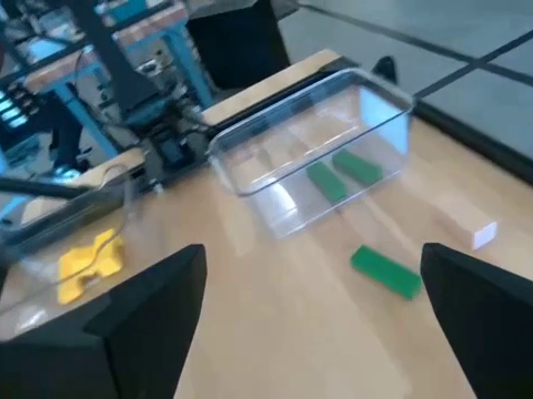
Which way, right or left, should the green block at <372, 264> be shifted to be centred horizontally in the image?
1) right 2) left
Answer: 2) left
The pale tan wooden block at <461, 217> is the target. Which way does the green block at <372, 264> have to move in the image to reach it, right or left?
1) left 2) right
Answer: 2) right
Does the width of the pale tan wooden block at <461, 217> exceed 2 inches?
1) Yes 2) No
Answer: 2) No
